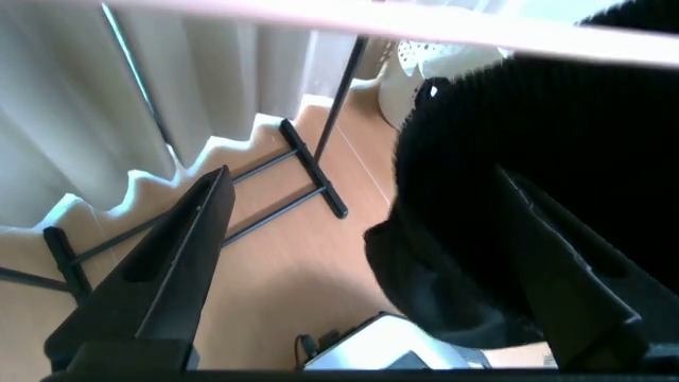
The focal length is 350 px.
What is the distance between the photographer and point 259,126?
1.216m

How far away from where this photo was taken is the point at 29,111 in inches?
24.22

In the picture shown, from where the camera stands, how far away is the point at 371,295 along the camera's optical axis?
108.1 centimetres

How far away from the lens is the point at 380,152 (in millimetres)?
1292

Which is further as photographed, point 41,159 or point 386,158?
point 386,158

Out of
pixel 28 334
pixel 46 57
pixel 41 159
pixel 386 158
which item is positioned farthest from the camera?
pixel 386 158

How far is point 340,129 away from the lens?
1.292 metres

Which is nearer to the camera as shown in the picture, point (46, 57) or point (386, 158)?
point (46, 57)

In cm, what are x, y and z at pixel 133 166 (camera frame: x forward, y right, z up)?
(99.3, -58.5, 7.6)

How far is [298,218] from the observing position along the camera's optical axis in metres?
1.126

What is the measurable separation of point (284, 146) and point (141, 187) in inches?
18.46

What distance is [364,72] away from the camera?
130.2 cm

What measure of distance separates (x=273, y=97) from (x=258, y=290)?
599 mm

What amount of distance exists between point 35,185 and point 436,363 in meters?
1.073

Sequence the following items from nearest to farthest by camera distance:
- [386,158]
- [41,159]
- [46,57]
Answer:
[46,57] → [41,159] → [386,158]

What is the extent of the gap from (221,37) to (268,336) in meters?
0.780

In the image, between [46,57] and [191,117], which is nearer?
[46,57]

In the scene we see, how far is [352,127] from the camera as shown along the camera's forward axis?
4.290 ft

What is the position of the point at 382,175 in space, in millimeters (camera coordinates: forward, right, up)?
(1254, 169, 60)

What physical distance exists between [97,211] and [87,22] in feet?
2.123

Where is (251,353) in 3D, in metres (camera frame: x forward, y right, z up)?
(0.949, -0.231, -0.447)

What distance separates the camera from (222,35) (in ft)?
2.368

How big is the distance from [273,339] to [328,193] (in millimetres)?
473
